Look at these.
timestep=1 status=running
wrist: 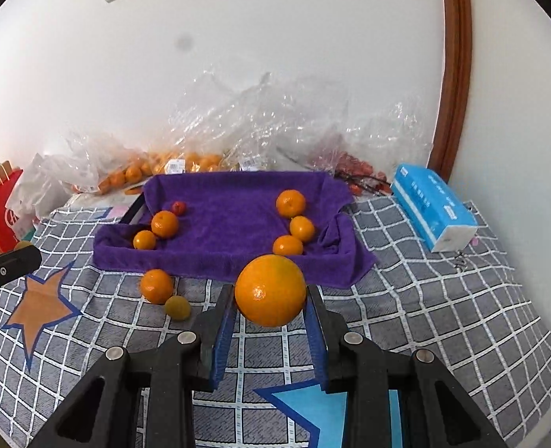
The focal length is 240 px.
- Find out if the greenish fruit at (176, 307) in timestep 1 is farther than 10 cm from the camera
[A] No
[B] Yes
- [B]
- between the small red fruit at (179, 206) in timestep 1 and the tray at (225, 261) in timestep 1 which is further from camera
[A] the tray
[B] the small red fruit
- [B]
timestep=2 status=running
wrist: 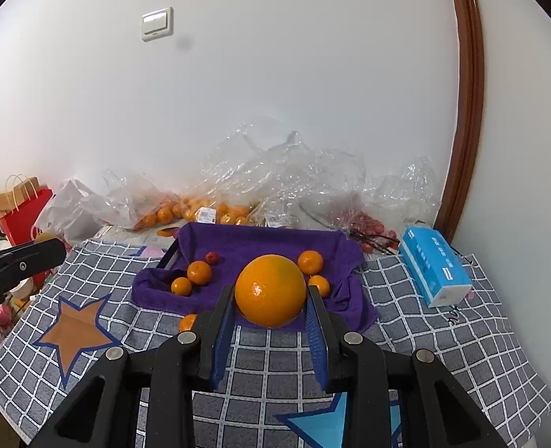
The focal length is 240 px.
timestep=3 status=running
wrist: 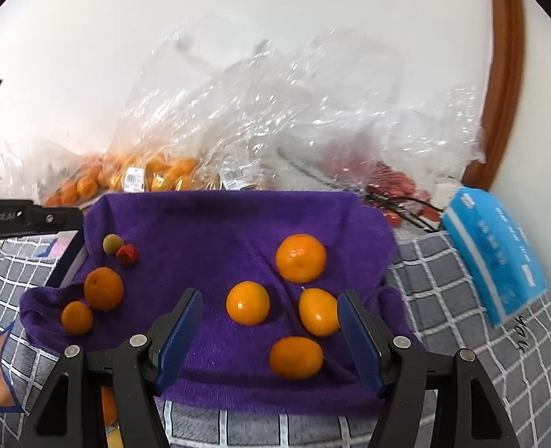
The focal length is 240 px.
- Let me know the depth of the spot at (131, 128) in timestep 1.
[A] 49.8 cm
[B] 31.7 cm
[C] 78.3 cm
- [A]
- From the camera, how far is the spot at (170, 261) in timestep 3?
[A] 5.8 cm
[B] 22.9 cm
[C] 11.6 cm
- [B]
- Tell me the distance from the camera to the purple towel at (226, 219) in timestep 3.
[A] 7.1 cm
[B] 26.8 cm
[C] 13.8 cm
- [B]
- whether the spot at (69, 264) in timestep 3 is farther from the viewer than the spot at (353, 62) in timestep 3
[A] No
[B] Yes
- [B]
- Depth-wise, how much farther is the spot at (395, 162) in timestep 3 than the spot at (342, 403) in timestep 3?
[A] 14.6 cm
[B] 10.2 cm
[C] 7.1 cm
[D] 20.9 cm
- [D]
